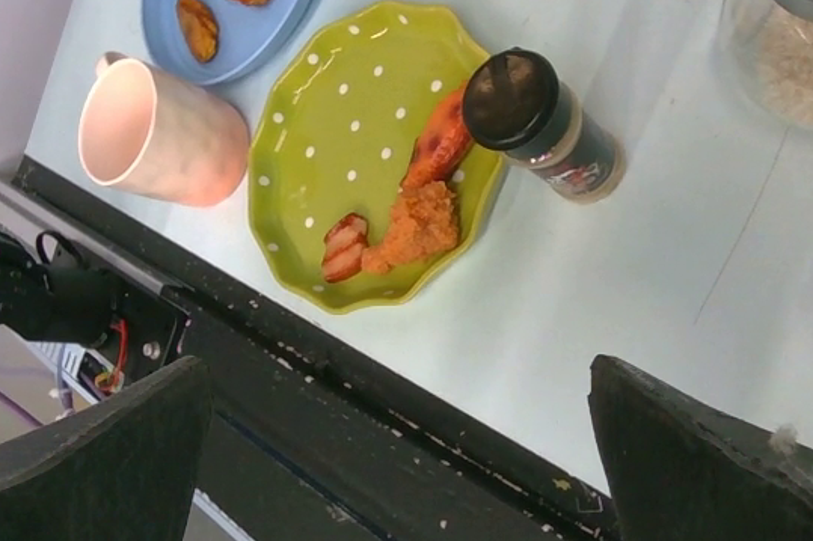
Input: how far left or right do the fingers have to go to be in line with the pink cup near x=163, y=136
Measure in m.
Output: Left by 0.154 meters
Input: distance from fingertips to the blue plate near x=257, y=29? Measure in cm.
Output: Around 41.9 centimeters
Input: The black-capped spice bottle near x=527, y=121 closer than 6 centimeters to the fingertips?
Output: No
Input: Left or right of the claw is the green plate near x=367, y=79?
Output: Left
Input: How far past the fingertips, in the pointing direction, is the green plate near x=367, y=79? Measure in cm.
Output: Around 29.5 centimeters
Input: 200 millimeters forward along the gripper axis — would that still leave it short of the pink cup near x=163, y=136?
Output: Yes
